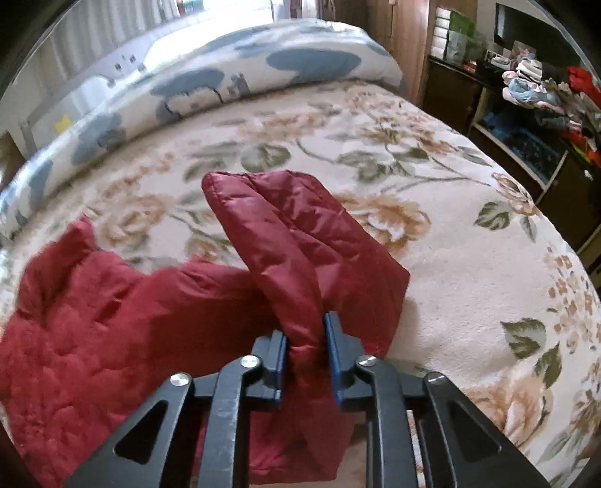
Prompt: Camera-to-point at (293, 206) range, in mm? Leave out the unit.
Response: 151

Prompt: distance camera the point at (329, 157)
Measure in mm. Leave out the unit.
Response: 325

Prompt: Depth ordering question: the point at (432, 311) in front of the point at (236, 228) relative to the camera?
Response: No.

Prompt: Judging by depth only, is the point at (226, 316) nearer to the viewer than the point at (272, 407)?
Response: No.

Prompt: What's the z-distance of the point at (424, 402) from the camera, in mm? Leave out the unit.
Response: 60

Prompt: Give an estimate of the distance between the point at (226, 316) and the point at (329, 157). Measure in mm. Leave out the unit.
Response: 280

